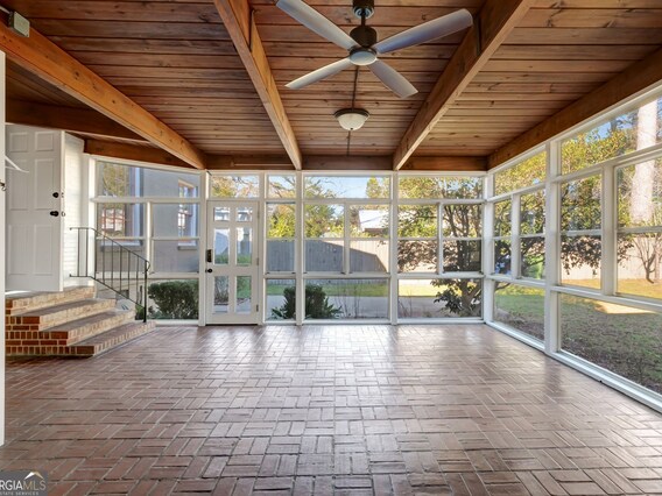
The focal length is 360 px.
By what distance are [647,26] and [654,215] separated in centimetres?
152

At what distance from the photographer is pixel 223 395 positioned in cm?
326

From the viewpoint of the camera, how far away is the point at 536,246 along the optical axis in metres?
4.90

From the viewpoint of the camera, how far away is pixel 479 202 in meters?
6.17

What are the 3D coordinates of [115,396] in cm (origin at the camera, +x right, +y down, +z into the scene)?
(-188, 131, 326)

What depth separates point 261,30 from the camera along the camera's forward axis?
103 inches

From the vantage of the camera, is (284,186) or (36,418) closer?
(36,418)

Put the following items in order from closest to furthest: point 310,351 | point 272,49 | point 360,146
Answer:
point 272,49 < point 310,351 < point 360,146

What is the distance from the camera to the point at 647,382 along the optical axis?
3.13 m

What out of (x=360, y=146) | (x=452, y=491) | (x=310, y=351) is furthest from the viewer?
(x=360, y=146)

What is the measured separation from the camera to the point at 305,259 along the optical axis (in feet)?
20.3

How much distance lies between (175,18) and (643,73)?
3721 millimetres

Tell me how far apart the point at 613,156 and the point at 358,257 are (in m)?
3.77

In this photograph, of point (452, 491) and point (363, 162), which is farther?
point (363, 162)

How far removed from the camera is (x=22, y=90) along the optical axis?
433cm

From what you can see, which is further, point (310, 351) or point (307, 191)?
point (307, 191)

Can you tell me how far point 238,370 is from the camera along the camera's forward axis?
3886 mm

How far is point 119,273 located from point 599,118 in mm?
6887

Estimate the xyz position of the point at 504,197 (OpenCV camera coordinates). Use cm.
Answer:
(275, -80, 560)

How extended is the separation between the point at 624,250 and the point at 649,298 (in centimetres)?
52

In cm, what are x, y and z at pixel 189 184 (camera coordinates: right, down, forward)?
(-242, -109, 631)

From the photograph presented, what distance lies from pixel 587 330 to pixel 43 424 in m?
5.14

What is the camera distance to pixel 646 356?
3183 millimetres
